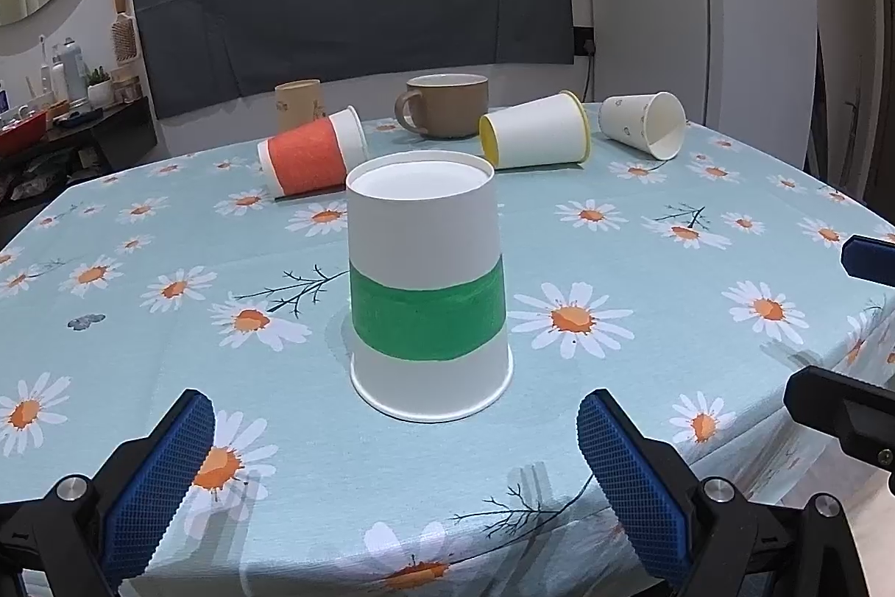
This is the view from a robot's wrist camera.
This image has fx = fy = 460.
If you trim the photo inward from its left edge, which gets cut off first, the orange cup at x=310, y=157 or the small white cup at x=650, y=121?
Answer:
The orange cup.
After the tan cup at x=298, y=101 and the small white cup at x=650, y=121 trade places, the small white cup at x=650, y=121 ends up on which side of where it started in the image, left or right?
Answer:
Left.
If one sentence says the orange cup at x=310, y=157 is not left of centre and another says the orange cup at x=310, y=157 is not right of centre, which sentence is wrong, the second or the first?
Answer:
The first.
